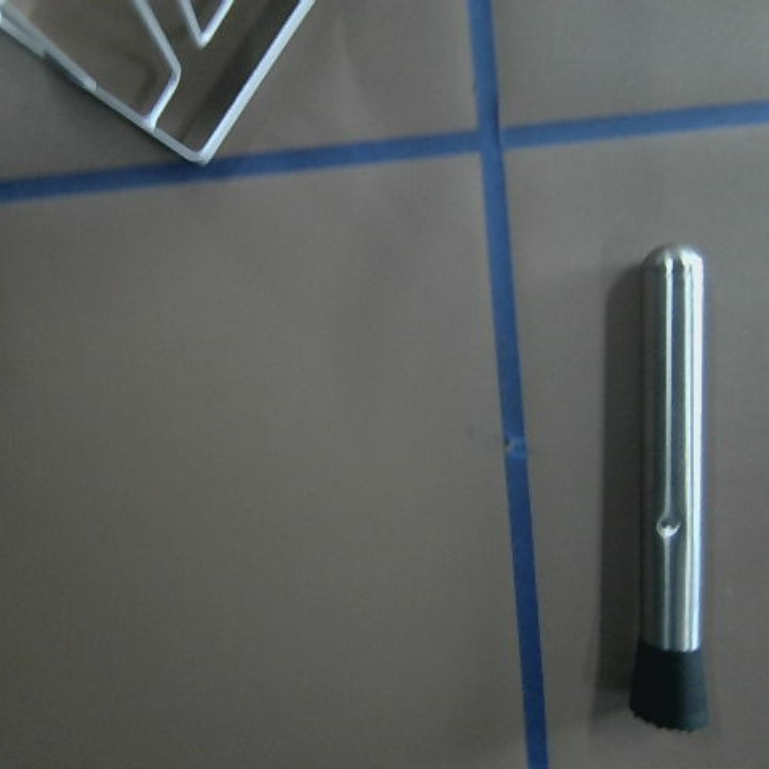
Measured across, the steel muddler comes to 0.026 m.
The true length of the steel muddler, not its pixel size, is 0.212 m.
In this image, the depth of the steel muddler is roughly 0.324 m.
